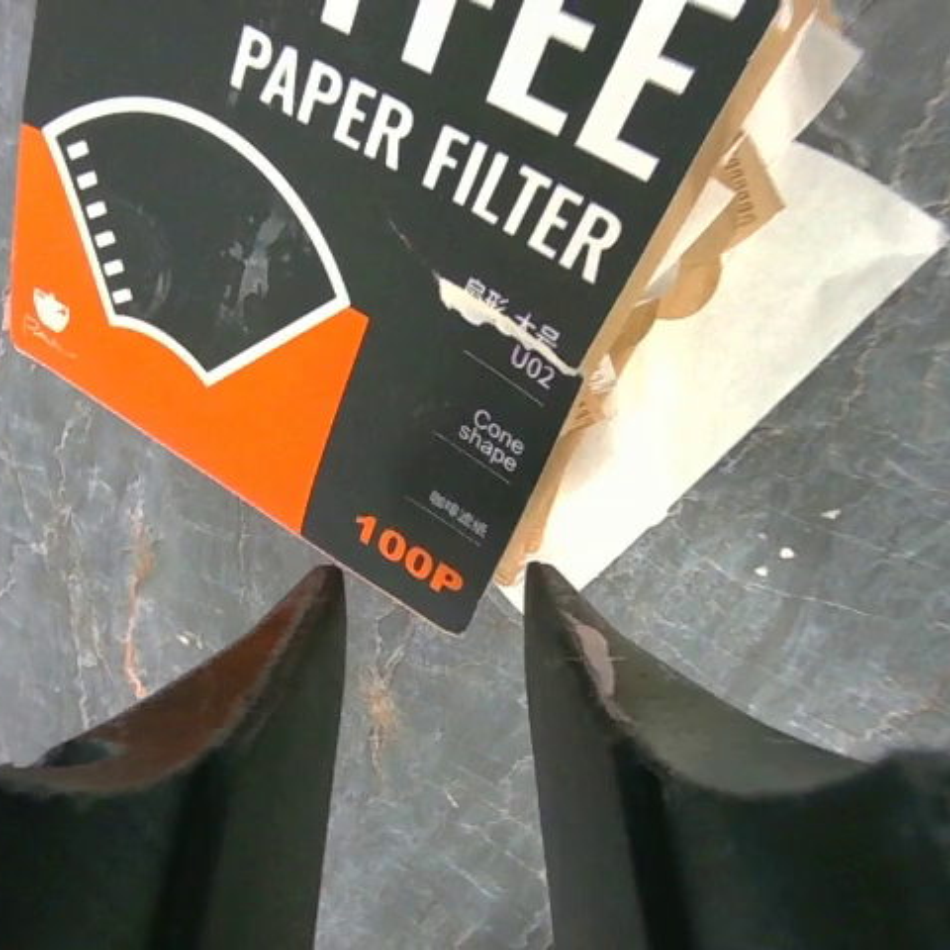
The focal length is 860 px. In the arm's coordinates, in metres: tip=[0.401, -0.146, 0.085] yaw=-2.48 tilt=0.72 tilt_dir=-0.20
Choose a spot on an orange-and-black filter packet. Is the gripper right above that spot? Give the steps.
Orange-and-black filter packet: at (382, 238)
Spot straight below the gripper: (475, 548)
Error right in the image ≈ -0.017 m
Error up in the image ≈ 0.056 m
Image right, in the arm's axes = (cos(yaw), sin(yaw)) = (cos(-2.48), sin(-2.48)) = (-0.789, -0.614)
Image up, in the arm's axes = (-sin(yaw), cos(yaw)) = (0.614, -0.789)
Move = error right × image right + error up × image up = -0.017 × (-0.789, -0.614) + 0.056 × (0.614, -0.789) = (0.048, -0.034) m
Target = tip + move = (0.401, -0.146) + (0.048, -0.034) = (0.449, -0.180) m
Length of the move = √(0.048² + (-0.034)²) = 0.059 m
Lined up (within 0.02 m)? 0.059 ≥ 0.02, so no
